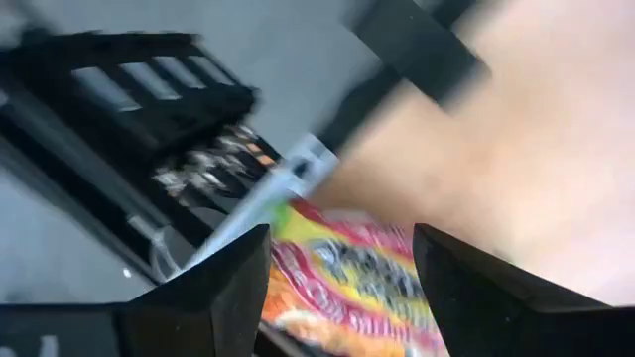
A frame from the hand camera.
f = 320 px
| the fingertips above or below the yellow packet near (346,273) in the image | above |
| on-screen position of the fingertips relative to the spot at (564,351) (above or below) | above |
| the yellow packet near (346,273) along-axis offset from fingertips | 28 mm |
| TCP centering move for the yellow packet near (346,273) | 4 mm to the right; 36 mm down |
